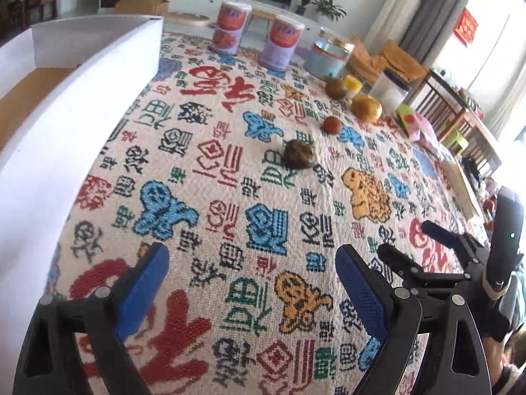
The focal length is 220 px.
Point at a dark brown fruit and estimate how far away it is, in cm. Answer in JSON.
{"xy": [299, 155], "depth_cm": 25.2}
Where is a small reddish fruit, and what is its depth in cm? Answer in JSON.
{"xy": [332, 124], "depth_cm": 32.6}
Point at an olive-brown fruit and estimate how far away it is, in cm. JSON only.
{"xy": [336, 88], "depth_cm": 41.8}
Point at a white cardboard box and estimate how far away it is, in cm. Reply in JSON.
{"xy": [73, 89], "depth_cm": 12.0}
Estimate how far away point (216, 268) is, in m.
0.173
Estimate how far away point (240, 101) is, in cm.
32.2
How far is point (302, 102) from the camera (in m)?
0.378
